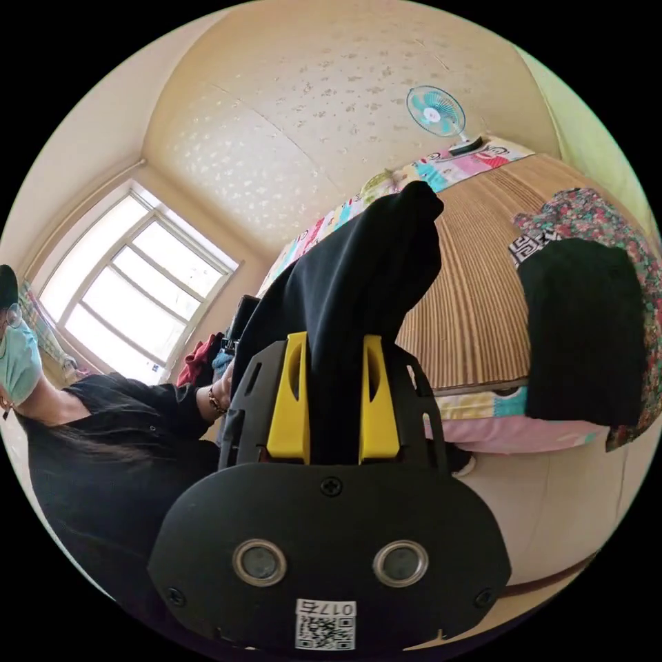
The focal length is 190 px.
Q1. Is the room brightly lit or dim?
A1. Brightly lit, with window daylight

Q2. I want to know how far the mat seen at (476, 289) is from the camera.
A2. Around 0.31 m.

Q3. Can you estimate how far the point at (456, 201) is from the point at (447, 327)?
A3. Around 0.51 m.

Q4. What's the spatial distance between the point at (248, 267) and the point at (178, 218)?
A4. Around 1.05 m.

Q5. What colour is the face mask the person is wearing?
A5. The face mask is light blue-green.

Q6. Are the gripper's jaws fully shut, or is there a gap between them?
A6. Open, with fabric between the jaws

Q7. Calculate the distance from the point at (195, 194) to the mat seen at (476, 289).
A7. Around 2.65 m.

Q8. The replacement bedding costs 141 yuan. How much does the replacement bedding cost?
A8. The replacement bedding costs 141 yuan.

